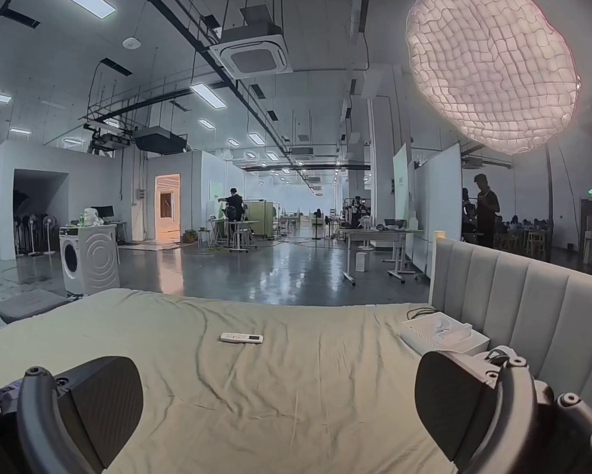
Where along the depth axis is the spot at 321,182, counting from the camera? A rough figure will do.
7.2 m
how far the spot at 180,275 from the spot at 210,208
A rough figure will do.
3.9 m
Find the distance between the spot at 387,49 and the camera. A rough figure will do.
4.7 m
the spot at 128,270 vs the spot at 409,93, which is further away
the spot at 409,93
What distance separates the spot at 180,275 from the camera? A rough figure will do.
3.7 m
